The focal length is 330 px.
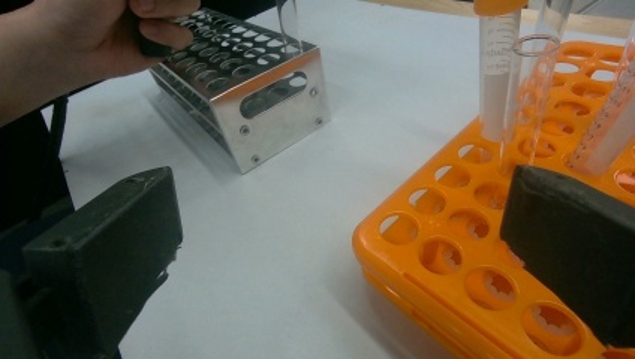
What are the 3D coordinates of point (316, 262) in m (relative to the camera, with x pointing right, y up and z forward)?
(0.000, -0.053, 0.206)

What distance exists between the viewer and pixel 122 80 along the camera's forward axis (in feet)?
1.593

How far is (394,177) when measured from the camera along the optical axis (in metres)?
0.247

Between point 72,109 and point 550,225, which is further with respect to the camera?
point 72,109

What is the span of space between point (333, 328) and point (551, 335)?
9.9cm

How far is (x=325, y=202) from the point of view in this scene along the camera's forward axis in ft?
0.792

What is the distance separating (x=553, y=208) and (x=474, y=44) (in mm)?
365

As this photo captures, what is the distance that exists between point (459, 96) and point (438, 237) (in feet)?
0.673

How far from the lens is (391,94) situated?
32.8cm

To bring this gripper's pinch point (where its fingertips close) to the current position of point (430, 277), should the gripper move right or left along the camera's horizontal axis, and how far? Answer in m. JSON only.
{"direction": "right", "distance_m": 0.038}

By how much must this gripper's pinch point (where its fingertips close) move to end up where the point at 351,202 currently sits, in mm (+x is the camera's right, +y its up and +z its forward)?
(16, -10, 125)

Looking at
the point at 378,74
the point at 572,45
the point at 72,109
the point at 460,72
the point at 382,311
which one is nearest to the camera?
the point at 382,311

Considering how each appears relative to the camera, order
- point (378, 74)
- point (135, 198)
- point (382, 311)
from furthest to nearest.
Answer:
point (378, 74) → point (382, 311) → point (135, 198)

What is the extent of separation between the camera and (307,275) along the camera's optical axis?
201 millimetres

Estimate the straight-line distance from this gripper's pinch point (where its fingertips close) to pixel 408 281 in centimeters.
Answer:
5.3

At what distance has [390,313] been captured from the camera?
0.175 m

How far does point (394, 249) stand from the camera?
0.147 metres

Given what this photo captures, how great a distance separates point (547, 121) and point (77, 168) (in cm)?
41.5

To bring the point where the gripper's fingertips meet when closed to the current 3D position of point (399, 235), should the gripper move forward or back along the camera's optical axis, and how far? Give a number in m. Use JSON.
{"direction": "forward", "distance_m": 0.043}

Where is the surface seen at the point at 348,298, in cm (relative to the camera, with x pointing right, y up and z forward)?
(1.8, -6.8, 18.6)

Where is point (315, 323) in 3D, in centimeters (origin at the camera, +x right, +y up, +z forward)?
(-0.1, -8.0, 17.9)

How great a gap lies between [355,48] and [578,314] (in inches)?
15.95

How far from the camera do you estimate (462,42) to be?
380 mm

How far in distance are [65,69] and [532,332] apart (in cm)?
32.6

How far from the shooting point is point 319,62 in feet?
0.897

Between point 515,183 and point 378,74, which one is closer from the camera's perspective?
point 515,183

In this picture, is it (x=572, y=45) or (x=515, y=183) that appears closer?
(x=515, y=183)
